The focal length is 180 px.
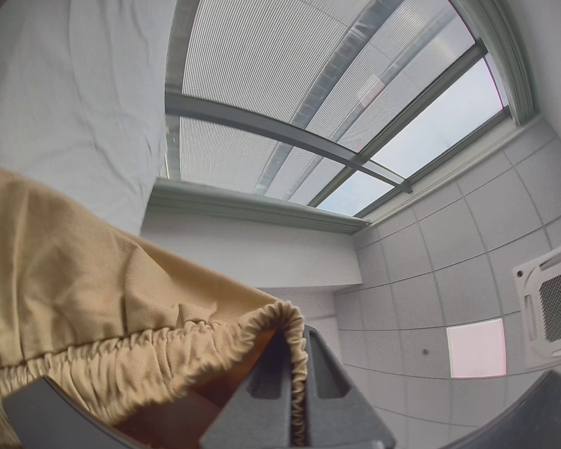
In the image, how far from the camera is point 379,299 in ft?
7.243

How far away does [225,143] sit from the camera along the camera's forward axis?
4.394ft

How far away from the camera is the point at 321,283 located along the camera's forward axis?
7.478 feet

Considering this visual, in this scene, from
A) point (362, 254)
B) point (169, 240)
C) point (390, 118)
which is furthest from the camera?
point (362, 254)

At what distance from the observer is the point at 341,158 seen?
4.933 feet

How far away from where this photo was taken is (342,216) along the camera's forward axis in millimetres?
2328

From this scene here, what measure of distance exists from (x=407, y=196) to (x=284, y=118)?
1.814 meters

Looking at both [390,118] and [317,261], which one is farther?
[317,261]

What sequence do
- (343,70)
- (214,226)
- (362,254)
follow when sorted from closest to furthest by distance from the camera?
(343,70), (214,226), (362,254)

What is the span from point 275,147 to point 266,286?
1.418 m

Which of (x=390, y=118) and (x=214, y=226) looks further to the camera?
(x=214, y=226)

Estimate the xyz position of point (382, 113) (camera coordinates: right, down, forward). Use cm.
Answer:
(79.8, -89.7, 121.8)

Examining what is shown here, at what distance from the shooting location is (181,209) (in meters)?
1.795

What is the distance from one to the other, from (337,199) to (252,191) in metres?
1.083

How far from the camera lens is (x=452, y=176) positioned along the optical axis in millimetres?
1455

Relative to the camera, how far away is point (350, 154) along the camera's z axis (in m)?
1.569

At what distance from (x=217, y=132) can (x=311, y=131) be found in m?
0.735

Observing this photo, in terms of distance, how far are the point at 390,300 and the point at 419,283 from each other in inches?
18.37

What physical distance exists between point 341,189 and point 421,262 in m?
1.287

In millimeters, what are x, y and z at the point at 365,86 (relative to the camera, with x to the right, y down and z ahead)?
(570, -965, 1025)

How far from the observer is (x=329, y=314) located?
2.885 metres

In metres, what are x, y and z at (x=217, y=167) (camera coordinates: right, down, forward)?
(-0.558, -0.503, 1.555)

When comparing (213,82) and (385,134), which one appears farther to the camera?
(385,134)
